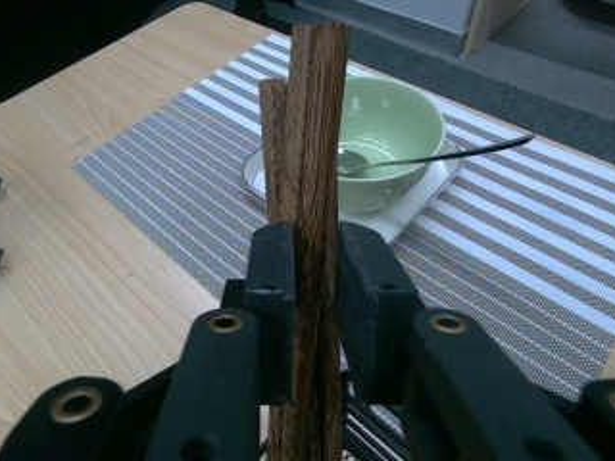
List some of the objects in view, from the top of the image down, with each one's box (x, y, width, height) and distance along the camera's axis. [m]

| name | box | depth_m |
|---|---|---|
| light green bowl | [338, 77, 108, 136] | 0.354 |
| spoon | [338, 134, 196, 43] | 0.350 |
| white plate | [242, 140, 219, 102] | 0.335 |

